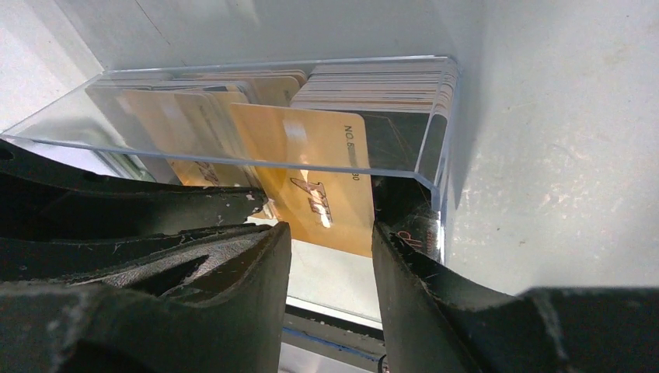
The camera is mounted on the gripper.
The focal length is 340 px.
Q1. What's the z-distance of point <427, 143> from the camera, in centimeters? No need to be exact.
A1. 9cm

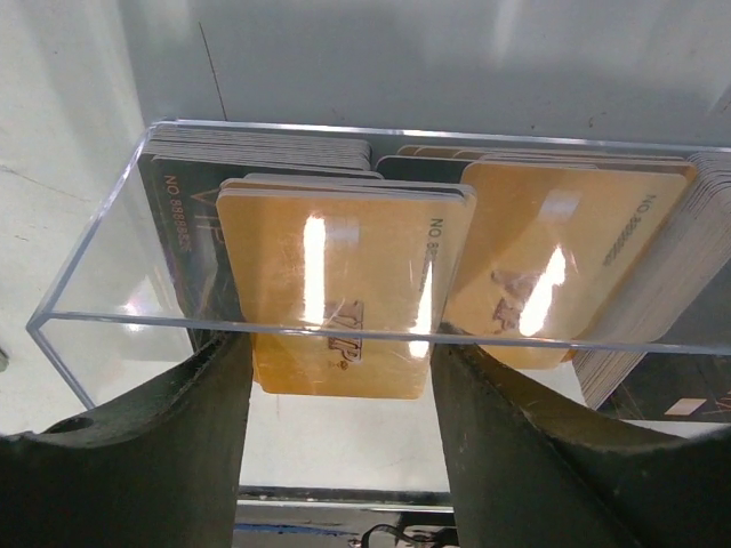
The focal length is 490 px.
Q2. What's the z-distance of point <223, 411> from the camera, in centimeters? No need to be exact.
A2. 10cm

